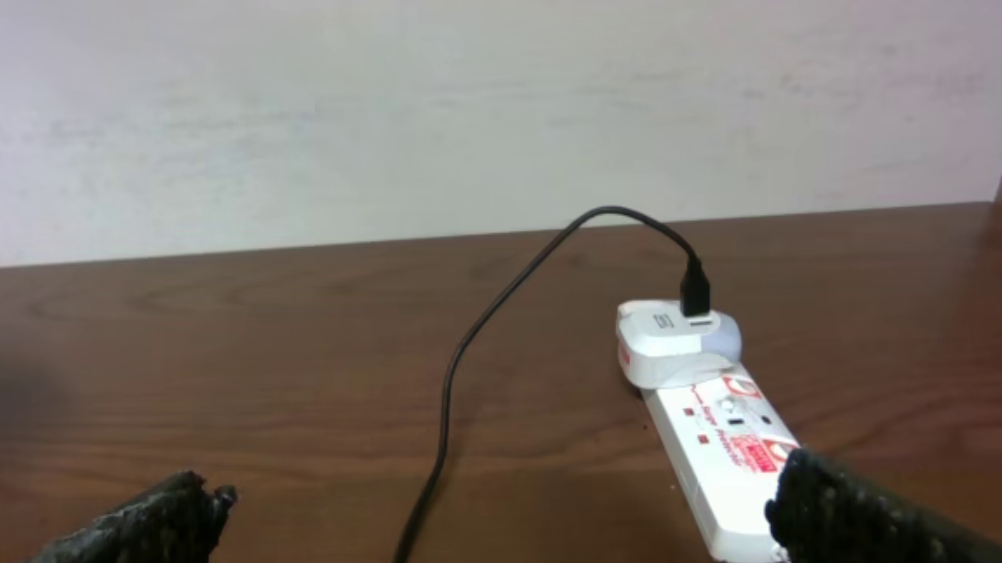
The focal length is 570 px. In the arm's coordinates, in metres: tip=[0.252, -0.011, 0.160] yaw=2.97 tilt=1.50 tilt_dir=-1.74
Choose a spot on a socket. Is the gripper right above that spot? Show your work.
Socket: pixel (717, 454)
Spot straight below the gripper: below the image
Offset right in the image ≈ 0.117 m
Offset up in the image ≈ 0.158 m
Image right, in the arm's axes = (cos(yaw), sin(yaw)) = (cos(2.97), sin(2.97)) = (-0.985, 0.171)
Image up, in the arm's axes = (-sin(yaw), cos(yaw)) = (-0.171, -0.985)
Move = offset right × image right + offset up × image up = 0.117 × (-0.985, 0.171) + 0.158 × (-0.171, -0.985) = (-0.142, -0.136) m
New position = tip + move = (0.252, -0.011) + (-0.142, -0.136) = (0.110, -0.147) m
Length of the move = √((-0.142)² + (-0.136)²) = 0.197 m
Lined up (within 0.02 m)? 0.197 ≥ 0.02, so no
